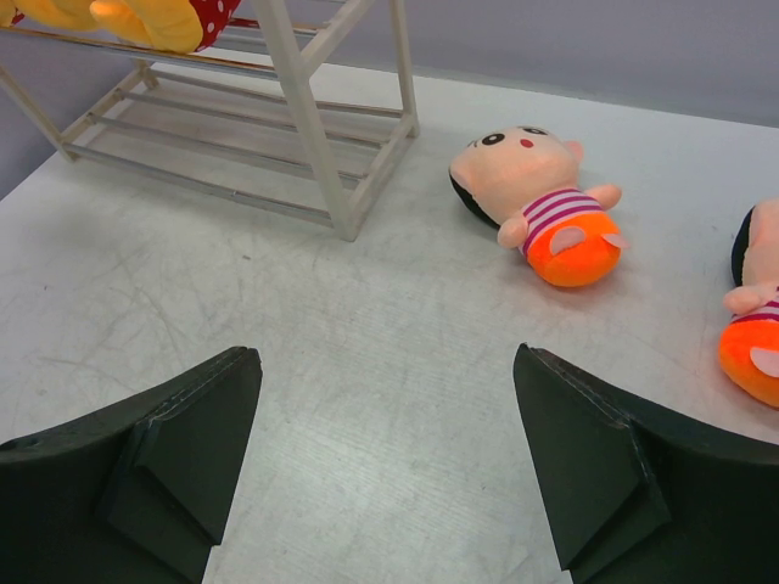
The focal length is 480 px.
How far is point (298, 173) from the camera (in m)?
0.58
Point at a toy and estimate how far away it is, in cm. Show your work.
Location: (515, 177)
Edges: (487, 135), (609, 271)
Span in the image = √((609 - 487)² + (271 - 135)²) = 183 px
Physical span ≈ 16.3 cm
Depth = focal length · physical span / span in the image = 480 · 16.3 / 183 = 42.8 cm
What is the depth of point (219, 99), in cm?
68.5
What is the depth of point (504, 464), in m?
0.36
